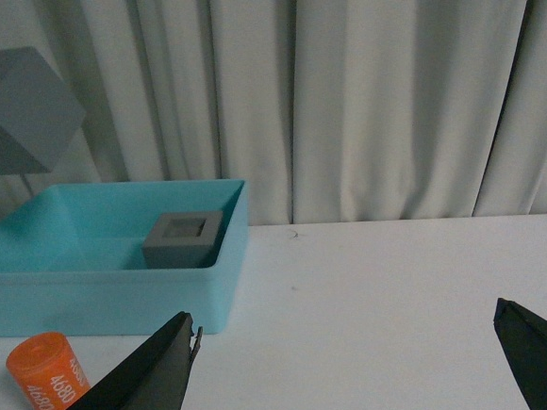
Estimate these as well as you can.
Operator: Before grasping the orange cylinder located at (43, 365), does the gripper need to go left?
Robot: Yep.
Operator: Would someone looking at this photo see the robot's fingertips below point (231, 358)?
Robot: Nope.
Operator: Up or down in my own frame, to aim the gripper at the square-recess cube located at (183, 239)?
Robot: Down.
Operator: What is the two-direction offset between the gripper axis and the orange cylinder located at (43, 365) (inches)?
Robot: 8.9 in left and 7.4 in down.
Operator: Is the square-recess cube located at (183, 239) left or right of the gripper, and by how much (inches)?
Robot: 6.1 in left.
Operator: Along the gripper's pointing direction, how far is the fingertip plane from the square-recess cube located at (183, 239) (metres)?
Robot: About 0.332 m.
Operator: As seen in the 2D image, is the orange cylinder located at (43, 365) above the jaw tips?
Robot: Nope.
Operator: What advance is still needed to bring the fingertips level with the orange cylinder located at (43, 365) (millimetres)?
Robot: About 140 mm.
